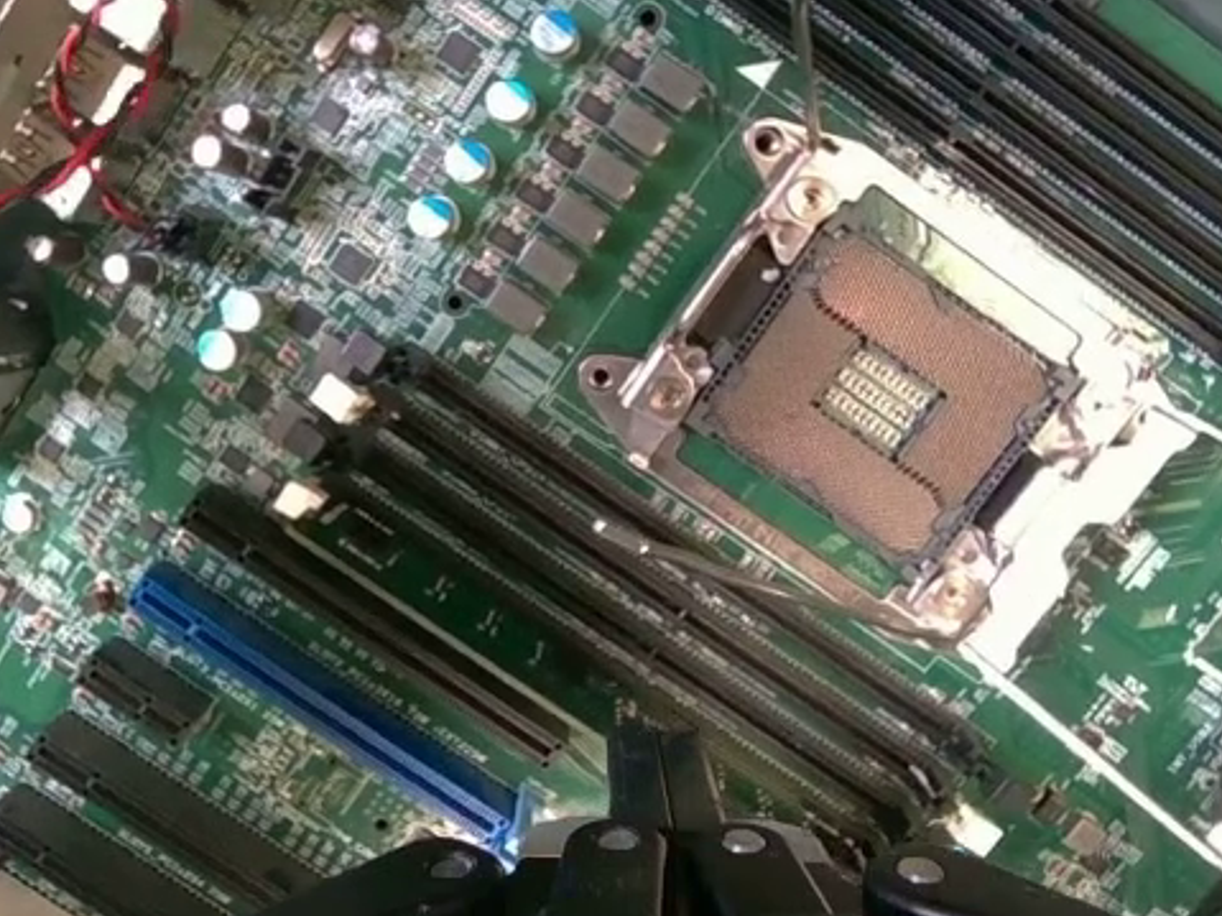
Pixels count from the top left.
> Which vertical edge of the picture, left or right, is furthest from the circuit board at x=1220, y=634?
left
> If you stood in front of the camera looking at it, would the square processor socket be on your left?
yes
